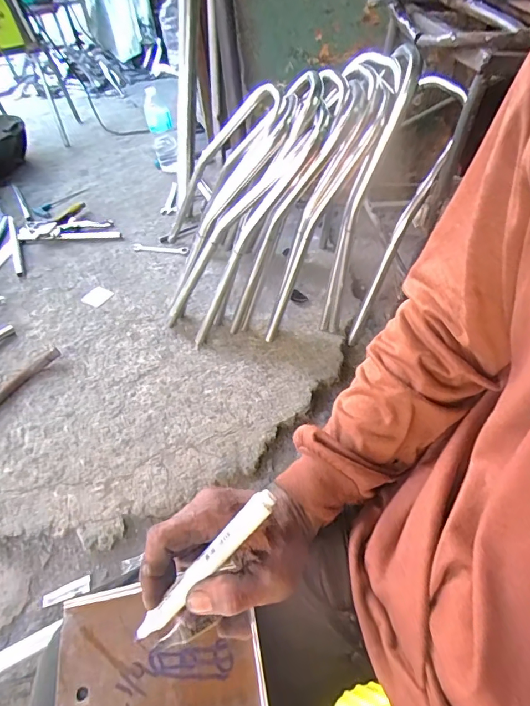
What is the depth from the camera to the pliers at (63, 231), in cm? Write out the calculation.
Opposite edges: (17, 233), (118, 230)
Real size across the line of sight ≈ 29.7 cm
Size in pixels = √((118 - 17)² + (233 - 230)²) = 101 px
Focal length ≈ 430 px
Depth = focal length × real size / size in pixels = 430 × 29.7 / 101 = 126.4 cm
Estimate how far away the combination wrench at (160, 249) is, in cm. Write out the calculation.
Opposite edges: (132, 248), (188, 251)
Real size across the line of sight ≈ 15.5 cm
Size in pixels = √((188 - 132)² + (251 - 248)²) = 56 px
Depth = focal length × real size / size in pixels = 430 × 15.5 / 56 = 119.0 cm
